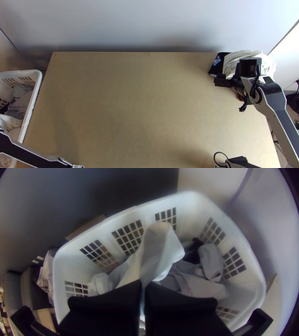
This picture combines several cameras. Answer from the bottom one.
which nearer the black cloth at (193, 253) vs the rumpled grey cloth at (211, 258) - The rumpled grey cloth.
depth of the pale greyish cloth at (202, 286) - 23.5 centimetres.
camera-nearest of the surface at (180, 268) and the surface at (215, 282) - The surface at (215, 282).
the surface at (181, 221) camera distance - 37.4 centimetres.
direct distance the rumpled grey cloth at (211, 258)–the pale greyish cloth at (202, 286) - 8.9 centimetres.
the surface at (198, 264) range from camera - 27.5 centimetres.
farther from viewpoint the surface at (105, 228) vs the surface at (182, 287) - The surface at (105, 228).
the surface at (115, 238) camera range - 34.5 centimetres.
